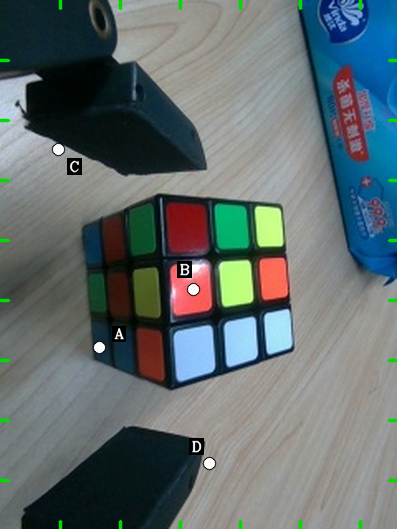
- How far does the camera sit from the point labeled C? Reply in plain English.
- The camera is 13.9 cm from the point labeled C.
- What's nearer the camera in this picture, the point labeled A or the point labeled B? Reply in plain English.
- The point labeled B, by the look of it.
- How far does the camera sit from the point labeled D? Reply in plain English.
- That's 17.6 cm.
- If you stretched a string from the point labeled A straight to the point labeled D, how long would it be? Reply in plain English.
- Just about 8.8 cm.
